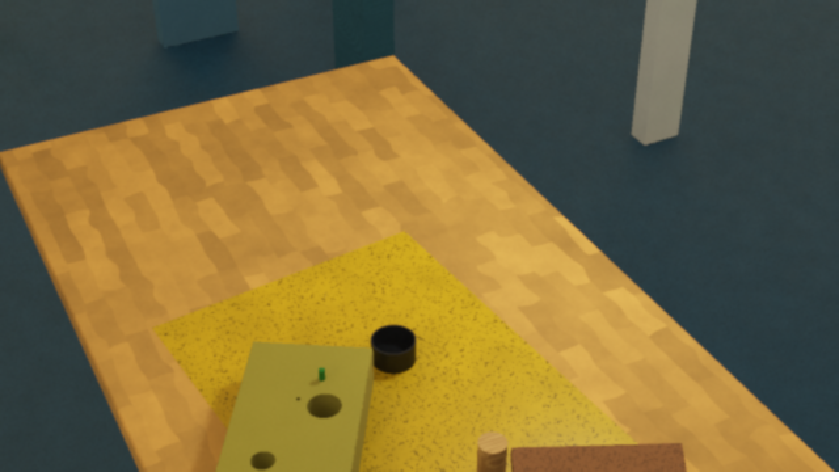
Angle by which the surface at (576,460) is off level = 18°
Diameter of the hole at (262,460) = 22 mm
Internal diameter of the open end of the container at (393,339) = 42 mm
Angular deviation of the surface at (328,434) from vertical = 90°
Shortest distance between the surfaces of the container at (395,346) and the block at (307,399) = 17 mm
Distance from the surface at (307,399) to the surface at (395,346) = 148 mm
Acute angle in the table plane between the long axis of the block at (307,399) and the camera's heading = 5°
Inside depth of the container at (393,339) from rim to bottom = 20 mm
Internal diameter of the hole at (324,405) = 33 mm
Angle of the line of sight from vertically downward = 54°
